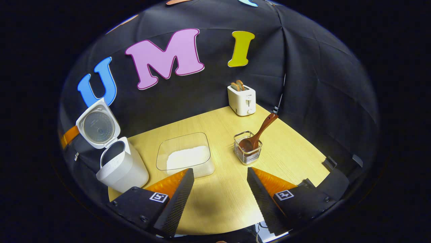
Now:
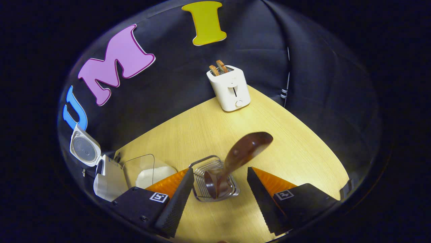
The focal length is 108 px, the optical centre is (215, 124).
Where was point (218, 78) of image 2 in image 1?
[239, 93]
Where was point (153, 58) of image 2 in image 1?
[203, 67]
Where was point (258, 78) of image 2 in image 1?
[259, 97]
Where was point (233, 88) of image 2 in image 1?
[248, 101]
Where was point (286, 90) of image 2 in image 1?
[277, 107]
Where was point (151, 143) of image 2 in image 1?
[174, 133]
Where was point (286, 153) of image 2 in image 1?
[279, 138]
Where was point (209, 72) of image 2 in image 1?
[230, 87]
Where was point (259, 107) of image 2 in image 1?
[261, 115]
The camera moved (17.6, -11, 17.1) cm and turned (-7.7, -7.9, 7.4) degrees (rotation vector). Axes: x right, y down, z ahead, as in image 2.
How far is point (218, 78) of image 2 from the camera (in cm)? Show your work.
In image 1: (239, 93)
Lens distortion: too large to triangulate
Depth by eye ≈ 35.2 cm
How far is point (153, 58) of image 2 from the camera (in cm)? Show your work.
In image 1: (203, 67)
Lens distortion: too large to triangulate
Depth by eye ≈ 28.2 cm
